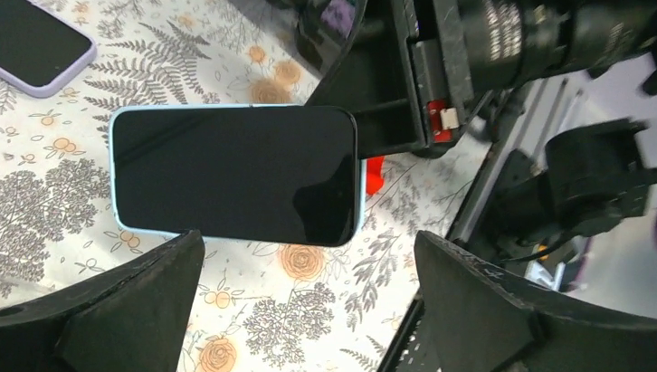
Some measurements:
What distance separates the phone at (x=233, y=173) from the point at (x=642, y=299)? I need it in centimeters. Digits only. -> 54.0
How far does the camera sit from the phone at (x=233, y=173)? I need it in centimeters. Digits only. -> 20.6
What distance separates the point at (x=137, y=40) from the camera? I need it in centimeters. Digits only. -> 37.4
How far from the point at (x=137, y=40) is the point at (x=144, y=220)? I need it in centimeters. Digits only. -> 23.8
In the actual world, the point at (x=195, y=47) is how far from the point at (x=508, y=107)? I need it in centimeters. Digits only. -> 39.2
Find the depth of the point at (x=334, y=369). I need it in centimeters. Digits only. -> 31.8
